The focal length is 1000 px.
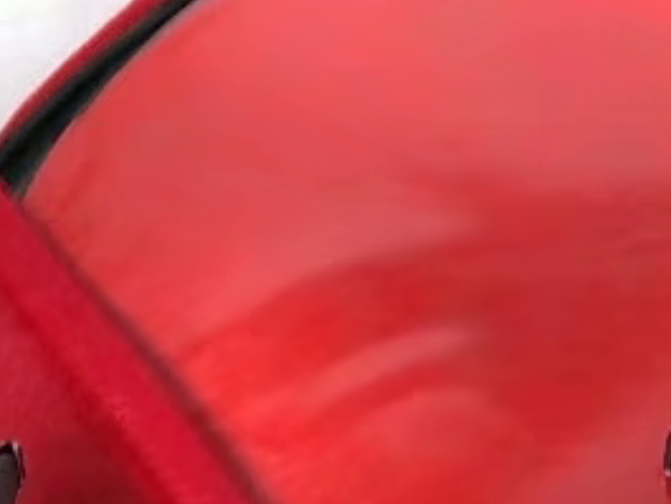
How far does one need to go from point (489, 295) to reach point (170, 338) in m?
0.037

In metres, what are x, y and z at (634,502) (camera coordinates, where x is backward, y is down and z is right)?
(-0.103, 0.026, 0.030)

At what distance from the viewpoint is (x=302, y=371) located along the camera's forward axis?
0.114m

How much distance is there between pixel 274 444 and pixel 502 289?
3.1cm

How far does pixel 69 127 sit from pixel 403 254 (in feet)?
0.168

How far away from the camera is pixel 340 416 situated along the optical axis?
111 mm

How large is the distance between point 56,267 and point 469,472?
0.183ft

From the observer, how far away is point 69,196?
128 mm

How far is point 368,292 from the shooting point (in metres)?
0.118

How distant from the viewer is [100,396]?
0.373 feet

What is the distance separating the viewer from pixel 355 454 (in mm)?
108

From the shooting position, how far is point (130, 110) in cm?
13.4

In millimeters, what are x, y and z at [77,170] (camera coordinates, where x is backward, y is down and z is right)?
(-131, -11, -34)

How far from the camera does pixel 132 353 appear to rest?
0.381ft

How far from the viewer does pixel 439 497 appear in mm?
105

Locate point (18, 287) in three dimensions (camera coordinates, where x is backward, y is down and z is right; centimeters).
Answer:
(-12.3, 0.4, -4.0)
